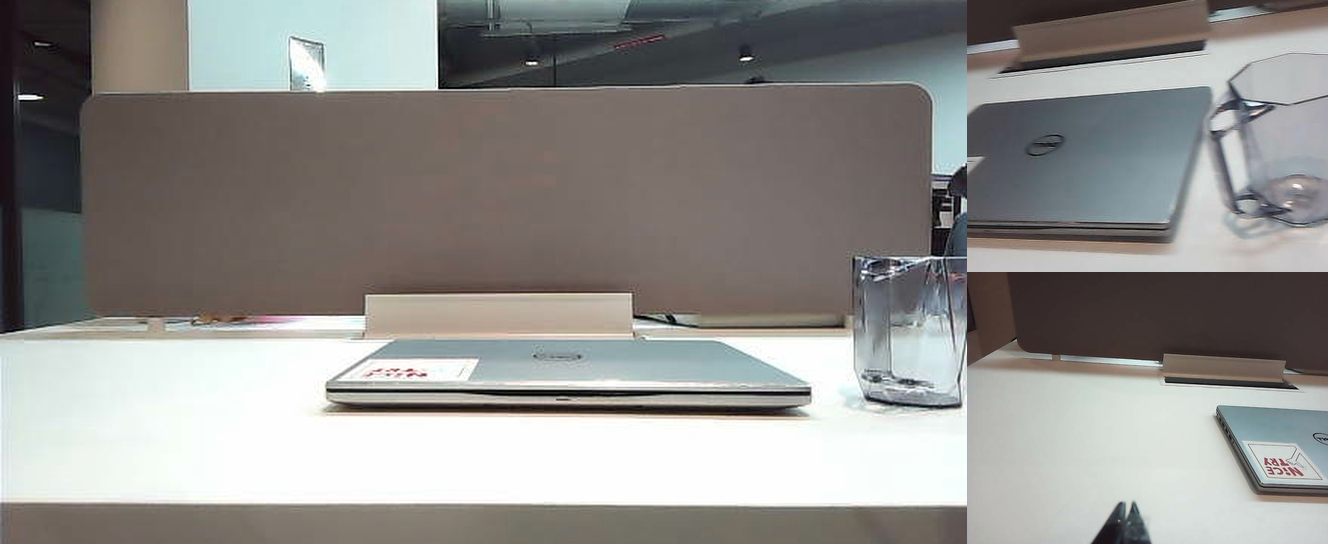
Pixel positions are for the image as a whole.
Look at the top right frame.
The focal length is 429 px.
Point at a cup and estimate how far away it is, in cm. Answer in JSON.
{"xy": [1294, 137], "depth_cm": 27.2}
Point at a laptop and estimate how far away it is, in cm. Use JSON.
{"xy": [1057, 156], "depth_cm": 42.5}
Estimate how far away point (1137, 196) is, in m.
0.34
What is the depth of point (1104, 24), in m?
0.76
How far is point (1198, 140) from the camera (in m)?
0.41
